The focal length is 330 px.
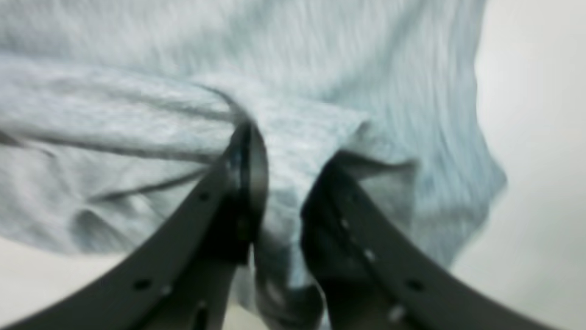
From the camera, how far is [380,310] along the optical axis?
2.39 inches

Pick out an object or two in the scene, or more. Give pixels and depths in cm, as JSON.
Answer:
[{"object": "T-shirt", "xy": [151, 21], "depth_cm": 14.0}]

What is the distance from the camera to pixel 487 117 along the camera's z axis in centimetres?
18.5

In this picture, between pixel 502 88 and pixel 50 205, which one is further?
pixel 502 88

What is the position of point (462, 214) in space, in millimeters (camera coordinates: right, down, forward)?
(86, 25, 167)

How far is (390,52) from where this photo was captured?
0.160 metres

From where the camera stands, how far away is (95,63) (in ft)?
0.457

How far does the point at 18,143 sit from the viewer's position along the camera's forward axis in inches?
5.24

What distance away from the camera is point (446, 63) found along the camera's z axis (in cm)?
16.6

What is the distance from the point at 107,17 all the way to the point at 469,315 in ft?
0.523

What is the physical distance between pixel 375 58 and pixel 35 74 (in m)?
0.143

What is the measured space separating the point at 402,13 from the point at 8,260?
205mm

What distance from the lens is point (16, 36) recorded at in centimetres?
13.5

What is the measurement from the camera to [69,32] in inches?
5.41

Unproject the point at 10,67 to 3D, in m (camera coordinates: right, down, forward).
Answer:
(-0.110, -0.038, 0.131)

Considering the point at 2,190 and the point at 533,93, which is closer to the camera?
the point at 2,190

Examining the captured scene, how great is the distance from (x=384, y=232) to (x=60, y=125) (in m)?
0.128
